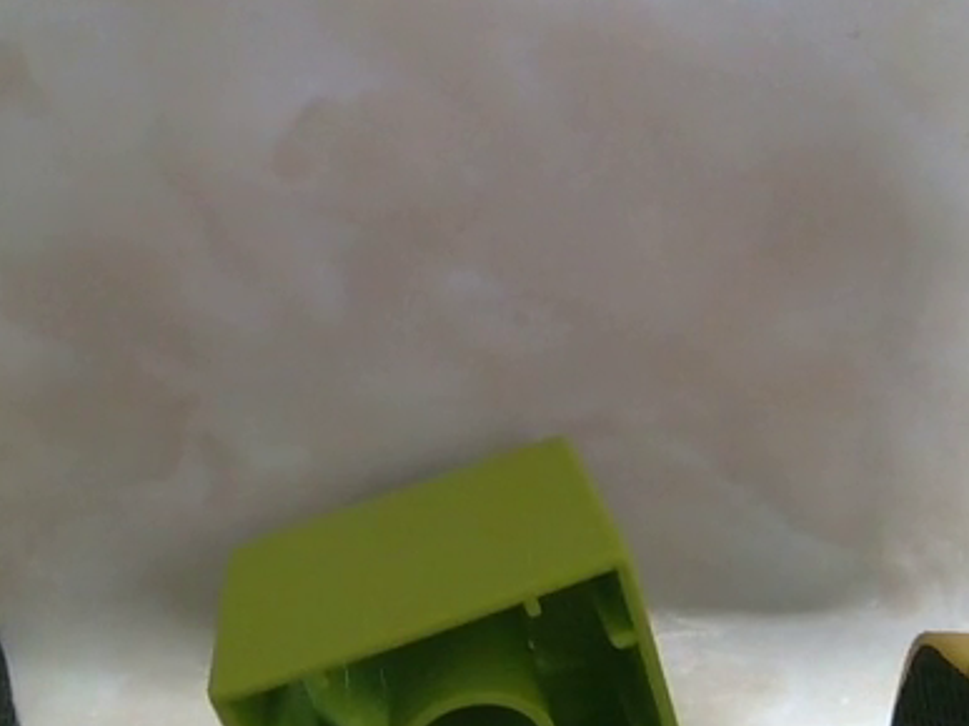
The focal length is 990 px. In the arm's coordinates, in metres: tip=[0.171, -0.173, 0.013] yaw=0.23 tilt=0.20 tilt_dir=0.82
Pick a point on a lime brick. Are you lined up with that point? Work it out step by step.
Lime brick: pixel (409, 572)
Spot straight below the gripper: (450, 675)
Error right in the picture ≈ -0.005 m
Error up in the picture ≈ 0.021 m
Picture right, in the arm's axes = (cos(yaw), sin(yaw)) = (cos(0.23), sin(0.23)) = (0.974, 0.228)
Picture up, in the arm's axes = (-sin(yaw), cos(yaw)) = (-0.228, 0.974)
Move = error right × picture right + error up × picture up = -0.005 × (0.974, 0.228) + 0.021 × (-0.228, 0.974) = (-0.010, 0.019) m
Goal = tip + move = (0.171, -0.173) + (-0.010, 0.019) = (0.161, -0.154) m
Length of the move = √((-0.010)² + 0.019²) = 0.021 m
Lined up (within 0.02 m)? 0.021 ≥ 0.02, so no
